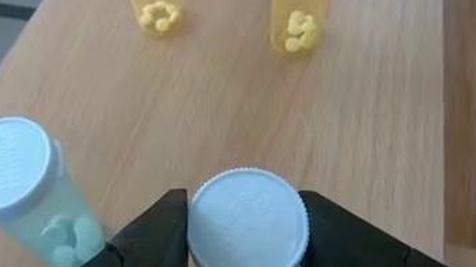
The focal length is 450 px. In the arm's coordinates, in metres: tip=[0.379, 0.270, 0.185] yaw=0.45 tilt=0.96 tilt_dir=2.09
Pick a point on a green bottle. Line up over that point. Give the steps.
Green bottle: pixel (247, 246)
Spot straight below the gripper: (250, 213)
Gap right in the picture: about -0.001 m
Gap up in the picture: about -0.013 m
Picture right, in the arm's axes = (cos(yaw), sin(yaw)) = (cos(0.45), sin(0.45)) = (0.900, 0.435)
Picture up, in the arm's axes = (-sin(yaw), cos(yaw)) = (-0.435, 0.900)
Move = gap right * picture right + gap up * picture up = -0.001 * (0.900, 0.435) + (-0.013) * (-0.435, 0.900) = (0.005, -0.012) m
Target = tip + move = (0.379, 0.270) + (0.005, -0.012) = (0.384, 0.258) m
Length of the move = sqrt(0.005^2 + (-0.012)^2) = 0.013 m
Lined up before the move (within 0.02 m)? 0.013 < 0.02, so yes
